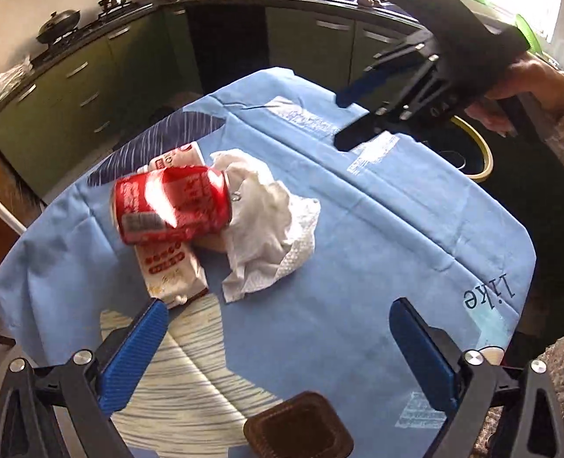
Q1. What's the z-distance of the dented red can near [173, 206] from the camera? In centimeters, please. Return JSON.
A1. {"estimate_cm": 22.4}

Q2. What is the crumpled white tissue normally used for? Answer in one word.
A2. Wiping

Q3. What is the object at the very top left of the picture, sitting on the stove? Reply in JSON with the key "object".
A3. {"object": "black cooking pot with a lid"}

Q4. Work out how far the crumpled white tissue near [267, 228] is from the camera's viewpoint. In centimeters, please. Return JSON.
A4. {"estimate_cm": 26.6}

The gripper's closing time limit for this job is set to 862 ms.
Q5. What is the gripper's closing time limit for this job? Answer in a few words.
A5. 862 ms

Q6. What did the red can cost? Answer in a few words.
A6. Can't tell from the photo.

